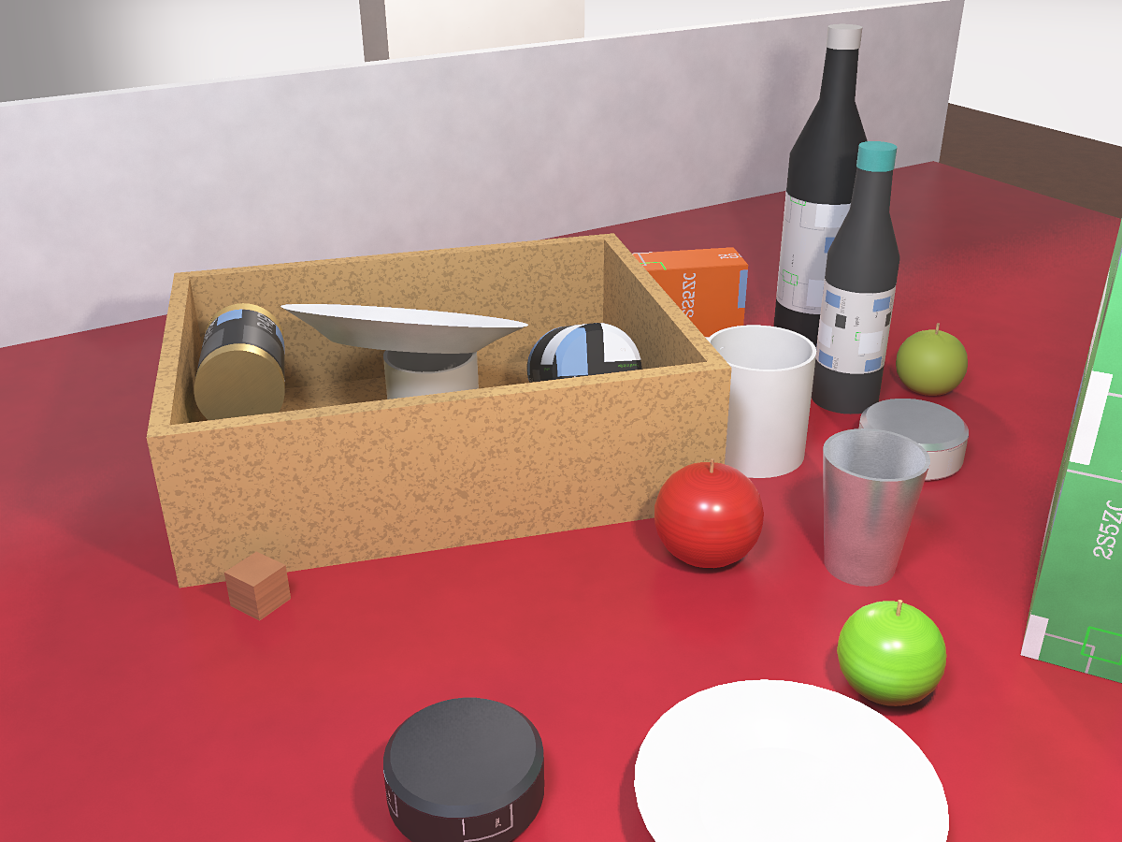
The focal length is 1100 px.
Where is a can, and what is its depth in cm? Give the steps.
Position in the image: (464, 773)
Endpoints: (383, 769), (543, 769)
Size in the image = 543 - 383 = 160 px
Real size: about 8.3 cm
Depth = focal length * real size / size in the image = 1100 * 8.3 / 160 = 57.1 cm
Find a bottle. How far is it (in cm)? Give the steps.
Position in the image: (241, 364)
Endpoints: (199, 362), (284, 362)
Size in the image = 284 - 199 = 85 px
Real size: about 6.1 cm
Depth = focal length * real size / size in the image = 1100 * 6.1 / 85 = 78.9 cm
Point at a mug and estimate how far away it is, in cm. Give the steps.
Position in the image: (767, 398)
Endpoints: (757, 325), (781, 474)
Size in the image = sqrt((781 - 757)^2 + (474 - 325)^2) = 151 px
Real size: about 12.6 cm
Depth = focal length * real size / size in the image = 1100 * 12.6 / 151 = 91.8 cm
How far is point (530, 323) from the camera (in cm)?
104.9
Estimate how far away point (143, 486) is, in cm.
87.7
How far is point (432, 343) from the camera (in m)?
0.80
